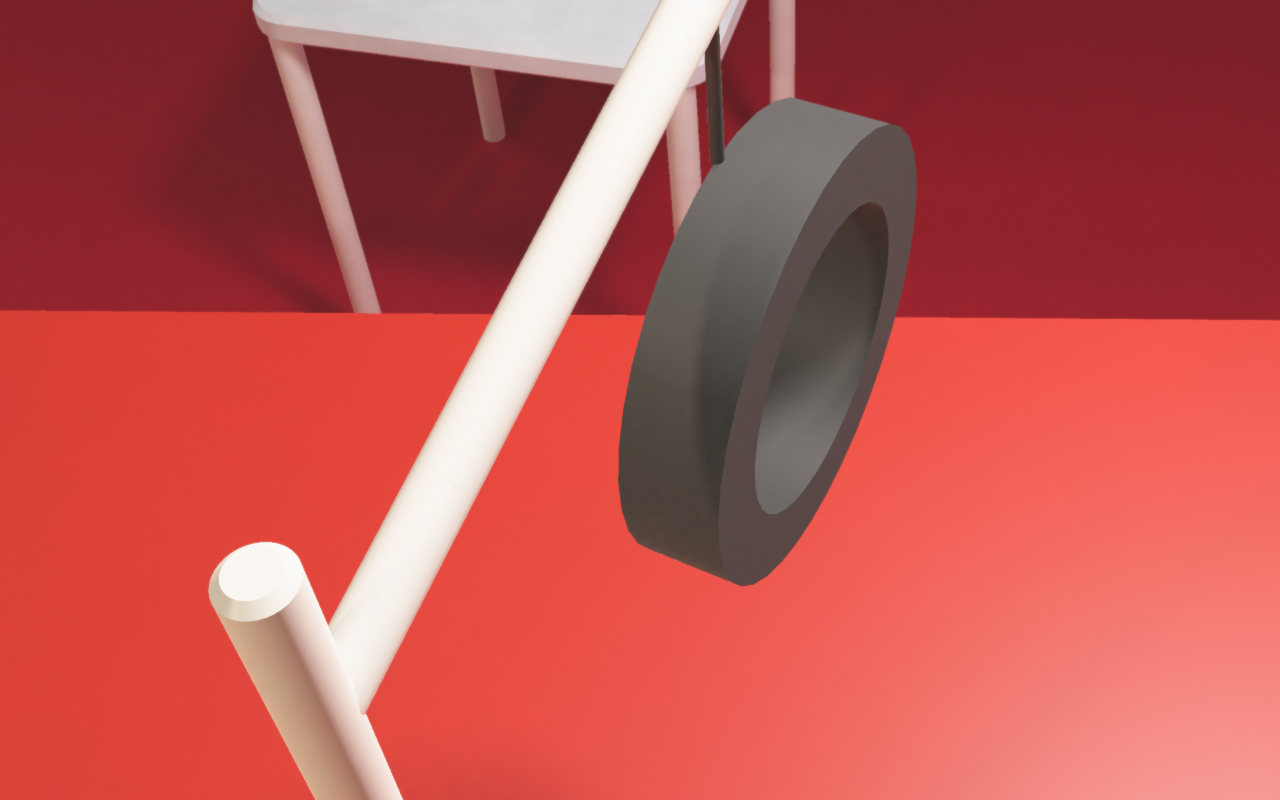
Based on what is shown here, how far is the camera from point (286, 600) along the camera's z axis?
20.7cm

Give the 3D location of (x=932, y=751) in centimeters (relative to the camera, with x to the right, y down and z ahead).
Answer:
(10.4, 12.5, 53.5)

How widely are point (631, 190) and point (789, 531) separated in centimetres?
13.2

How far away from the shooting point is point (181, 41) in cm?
213.1

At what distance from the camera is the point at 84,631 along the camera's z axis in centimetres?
59.5

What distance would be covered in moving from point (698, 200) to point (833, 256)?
7.9cm

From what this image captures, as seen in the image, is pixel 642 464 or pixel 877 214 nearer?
pixel 642 464

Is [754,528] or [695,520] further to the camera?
[754,528]

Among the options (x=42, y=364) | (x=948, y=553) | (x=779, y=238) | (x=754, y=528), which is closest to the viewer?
(x=779, y=238)

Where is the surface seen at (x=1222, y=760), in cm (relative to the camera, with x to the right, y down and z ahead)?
(20.3, 12.5, 52.5)

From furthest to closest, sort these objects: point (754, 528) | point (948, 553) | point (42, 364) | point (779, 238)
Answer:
1. point (42, 364)
2. point (948, 553)
3. point (754, 528)
4. point (779, 238)

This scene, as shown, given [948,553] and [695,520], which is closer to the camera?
[695,520]

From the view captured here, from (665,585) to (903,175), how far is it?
267 mm

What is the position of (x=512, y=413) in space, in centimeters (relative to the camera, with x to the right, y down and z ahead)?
(-2.1, 0.2, 25.2)

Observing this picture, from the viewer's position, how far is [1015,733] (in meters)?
0.537

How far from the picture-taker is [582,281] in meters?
0.260

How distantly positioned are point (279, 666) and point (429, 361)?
46.7 cm

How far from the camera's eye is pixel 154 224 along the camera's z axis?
6.169 feet

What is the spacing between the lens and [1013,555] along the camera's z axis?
58.6cm

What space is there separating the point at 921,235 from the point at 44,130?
1.168 m

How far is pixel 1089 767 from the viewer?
0.527m

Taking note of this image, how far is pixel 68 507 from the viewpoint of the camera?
637mm

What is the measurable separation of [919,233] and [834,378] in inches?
55.96
